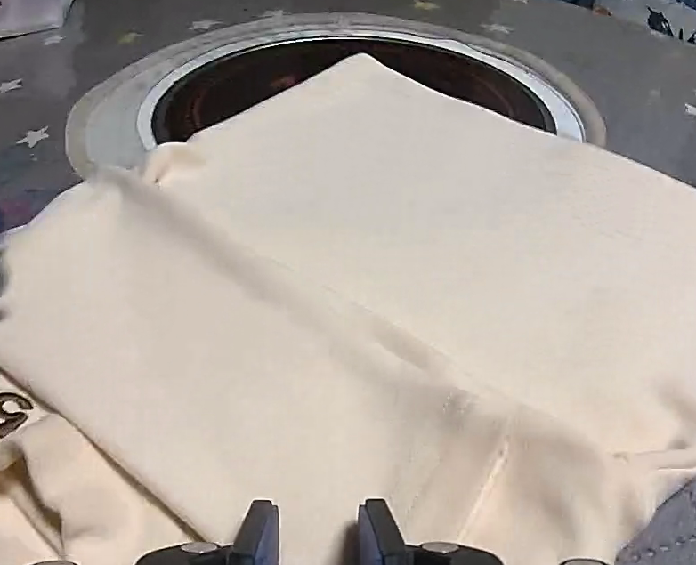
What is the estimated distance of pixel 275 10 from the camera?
0.530m

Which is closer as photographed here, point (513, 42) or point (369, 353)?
point (369, 353)

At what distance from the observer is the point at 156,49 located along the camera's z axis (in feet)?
1.523

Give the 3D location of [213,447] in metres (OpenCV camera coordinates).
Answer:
(-0.038, 0.046, 0.178)

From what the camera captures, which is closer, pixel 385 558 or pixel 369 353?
pixel 385 558

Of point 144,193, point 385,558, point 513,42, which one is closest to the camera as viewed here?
point 385,558

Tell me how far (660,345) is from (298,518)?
0.148 m

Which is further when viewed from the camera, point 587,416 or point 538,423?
point 587,416

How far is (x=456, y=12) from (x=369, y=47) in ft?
0.391

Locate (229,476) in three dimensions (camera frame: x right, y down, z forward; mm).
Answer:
(-32, 52, 172)

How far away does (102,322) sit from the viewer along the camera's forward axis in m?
0.211

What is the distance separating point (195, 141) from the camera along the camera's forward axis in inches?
12.97

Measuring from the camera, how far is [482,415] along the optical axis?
0.180 metres

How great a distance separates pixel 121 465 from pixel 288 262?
0.367ft

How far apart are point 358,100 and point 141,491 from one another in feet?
0.889

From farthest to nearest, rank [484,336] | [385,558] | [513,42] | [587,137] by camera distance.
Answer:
1. [513,42]
2. [587,137]
3. [484,336]
4. [385,558]

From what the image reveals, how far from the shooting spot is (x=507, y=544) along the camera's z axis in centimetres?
16.0

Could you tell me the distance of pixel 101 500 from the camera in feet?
0.532

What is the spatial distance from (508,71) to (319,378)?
12.95 inches

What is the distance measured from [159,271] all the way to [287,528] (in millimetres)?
114

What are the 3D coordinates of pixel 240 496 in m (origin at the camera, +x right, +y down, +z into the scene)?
(-0.028, 0.056, 0.168)

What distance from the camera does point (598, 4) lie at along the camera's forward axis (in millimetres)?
1592

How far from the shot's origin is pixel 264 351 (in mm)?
205
